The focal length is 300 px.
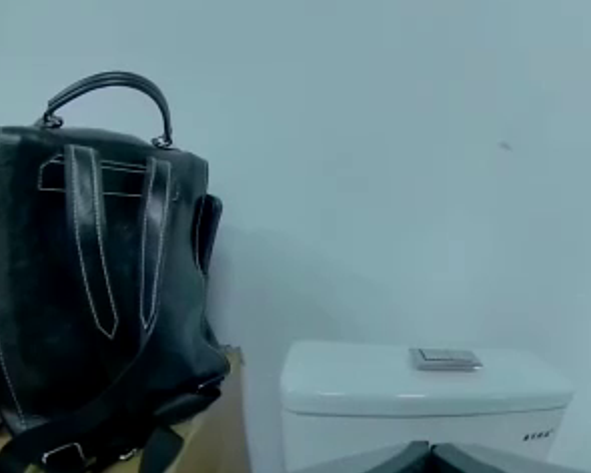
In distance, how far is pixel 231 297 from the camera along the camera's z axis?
0.505 metres

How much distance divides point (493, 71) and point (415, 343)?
495 mm

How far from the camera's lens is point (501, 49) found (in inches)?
16.53

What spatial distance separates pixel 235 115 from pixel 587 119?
2.051ft

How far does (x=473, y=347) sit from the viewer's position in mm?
438

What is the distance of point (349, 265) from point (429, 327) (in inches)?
6.74

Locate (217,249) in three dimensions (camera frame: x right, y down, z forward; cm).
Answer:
(-12.1, 1.8, 50.5)

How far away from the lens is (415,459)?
0.074 m

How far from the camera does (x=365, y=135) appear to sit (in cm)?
46.3

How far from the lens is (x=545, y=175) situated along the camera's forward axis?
0.410 meters

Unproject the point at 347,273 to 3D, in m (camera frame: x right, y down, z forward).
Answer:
(0.078, 0.057, 0.471)

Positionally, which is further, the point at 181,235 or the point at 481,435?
the point at 181,235

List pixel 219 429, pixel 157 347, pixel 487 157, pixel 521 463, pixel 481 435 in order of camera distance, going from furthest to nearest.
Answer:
1. pixel 487 157
2. pixel 219 429
3. pixel 157 347
4. pixel 481 435
5. pixel 521 463

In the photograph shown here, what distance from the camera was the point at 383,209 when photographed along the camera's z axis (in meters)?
0.460

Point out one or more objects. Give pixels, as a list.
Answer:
- black bag (95, 295)

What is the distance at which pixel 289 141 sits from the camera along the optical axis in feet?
1.580

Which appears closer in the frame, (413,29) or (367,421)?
(367,421)

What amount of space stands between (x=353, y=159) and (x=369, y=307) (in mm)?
233
